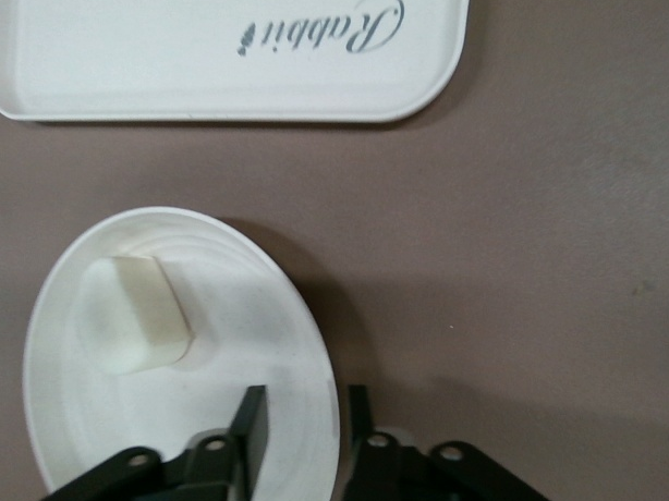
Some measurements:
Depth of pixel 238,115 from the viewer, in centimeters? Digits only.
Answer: 20.9
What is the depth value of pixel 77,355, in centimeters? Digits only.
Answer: 23.1
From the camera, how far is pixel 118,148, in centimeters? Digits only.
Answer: 24.5
